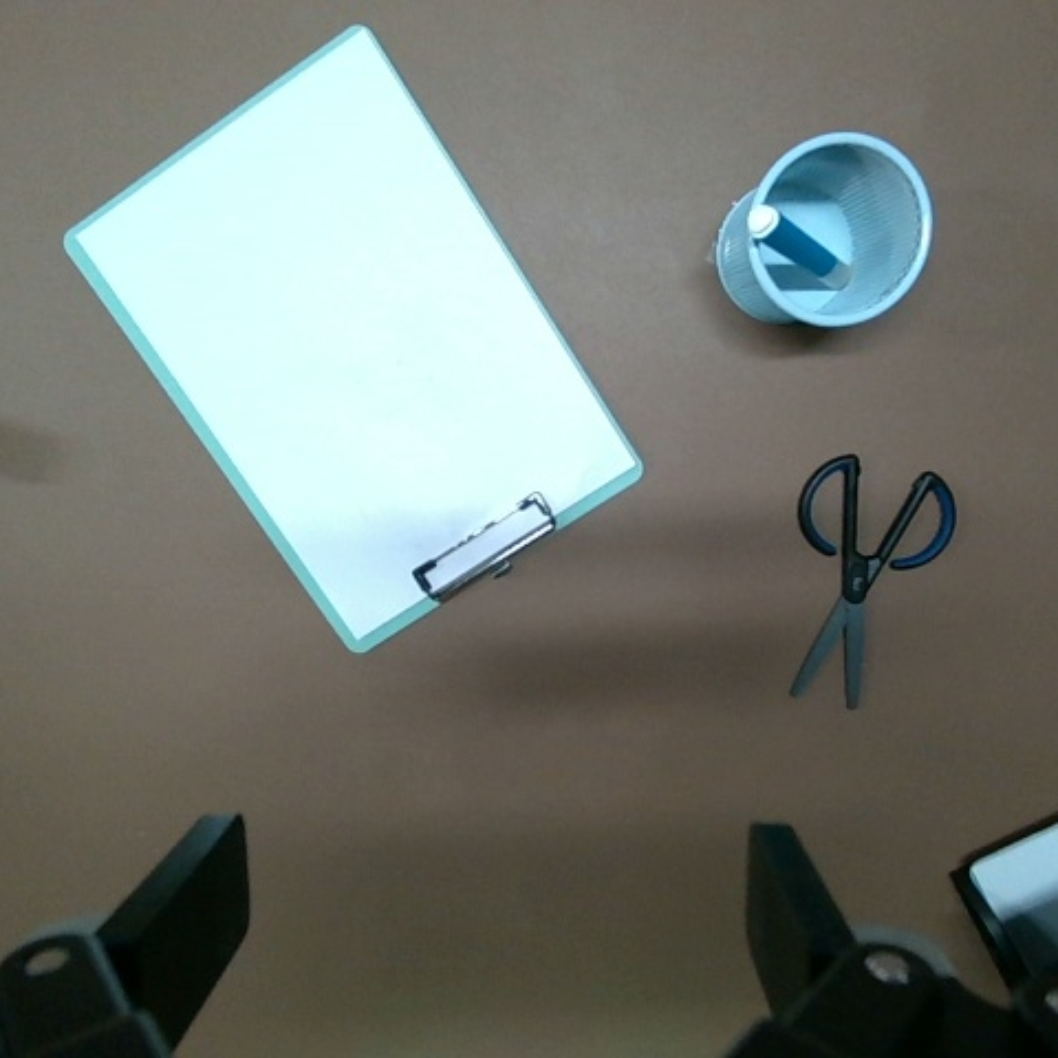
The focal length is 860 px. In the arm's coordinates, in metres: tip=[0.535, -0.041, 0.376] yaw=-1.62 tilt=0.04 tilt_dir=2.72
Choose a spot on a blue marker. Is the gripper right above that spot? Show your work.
Blue marker: at (803, 245)
Going straight down, the gripper lands at: (546, 537)
Error right in the picture ≈ 0.137 m
Error up in the picture ≈ 0.163 m
Picture right, in the arm's axes = (cos(yaw), sin(yaw)) = (cos(-1.62), sin(-1.62)) = (-0.049, -0.999)
Picture up, in the arm's axes = (-sin(yaw), cos(yaw)) = (0.999, -0.049)
Move = error right · picture right + error up · picture up = 0.137 · (-0.049, -0.999) + 0.163 · (0.999, -0.049) = (0.156, -0.145) m
Goal = tip + move = (0.535, -0.041) + (0.156, -0.145) = (0.691, -0.186) m
Length of the move = √(0.156² + (-0.145)²) = 0.213 m
Lined up (within 0.02 m)? 0.213 ≥ 0.02, so no
